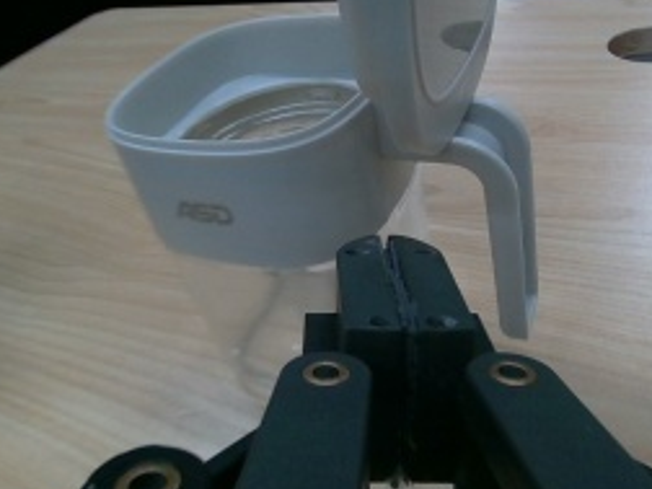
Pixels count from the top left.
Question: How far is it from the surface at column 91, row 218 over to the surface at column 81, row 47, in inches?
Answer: 12.5 in.

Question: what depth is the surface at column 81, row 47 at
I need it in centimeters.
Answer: 55.5 cm.

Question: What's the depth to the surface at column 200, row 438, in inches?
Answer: 7.6 in.

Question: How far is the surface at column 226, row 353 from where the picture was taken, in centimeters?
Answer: 22.0 cm.

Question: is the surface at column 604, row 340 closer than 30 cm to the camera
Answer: Yes.

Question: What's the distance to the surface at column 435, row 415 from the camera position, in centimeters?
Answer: 7.9 cm.

